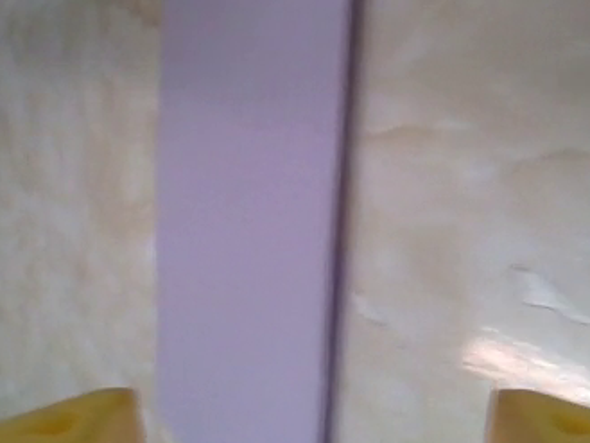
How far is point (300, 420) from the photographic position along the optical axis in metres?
0.214

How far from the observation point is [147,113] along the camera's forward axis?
0.257 meters

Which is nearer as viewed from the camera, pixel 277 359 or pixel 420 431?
pixel 420 431

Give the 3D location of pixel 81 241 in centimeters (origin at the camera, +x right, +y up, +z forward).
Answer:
(-9.4, -0.8, 31.6)

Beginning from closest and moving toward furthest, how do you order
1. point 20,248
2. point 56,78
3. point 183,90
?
point 183,90 < point 56,78 < point 20,248

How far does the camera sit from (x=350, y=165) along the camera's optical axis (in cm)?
18.2

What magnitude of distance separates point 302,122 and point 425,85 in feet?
0.145

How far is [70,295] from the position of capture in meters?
0.332

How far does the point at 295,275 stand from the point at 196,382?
75 mm

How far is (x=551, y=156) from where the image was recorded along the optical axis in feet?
0.457

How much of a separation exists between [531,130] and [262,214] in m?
0.094

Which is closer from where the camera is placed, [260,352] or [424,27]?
[424,27]

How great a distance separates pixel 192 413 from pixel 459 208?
0.146 m

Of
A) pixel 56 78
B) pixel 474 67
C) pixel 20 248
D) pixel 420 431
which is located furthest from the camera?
pixel 20 248

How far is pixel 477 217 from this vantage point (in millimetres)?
155

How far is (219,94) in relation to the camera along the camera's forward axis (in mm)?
222

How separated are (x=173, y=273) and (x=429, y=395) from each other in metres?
0.117

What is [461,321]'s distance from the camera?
0.163m

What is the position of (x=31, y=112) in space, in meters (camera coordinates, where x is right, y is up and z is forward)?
(-0.128, 0.054, 0.343)

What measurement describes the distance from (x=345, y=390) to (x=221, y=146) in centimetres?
8.4

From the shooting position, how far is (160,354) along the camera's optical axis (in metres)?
0.274

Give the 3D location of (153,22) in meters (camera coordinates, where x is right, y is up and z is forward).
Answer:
(-0.050, 0.070, 0.246)
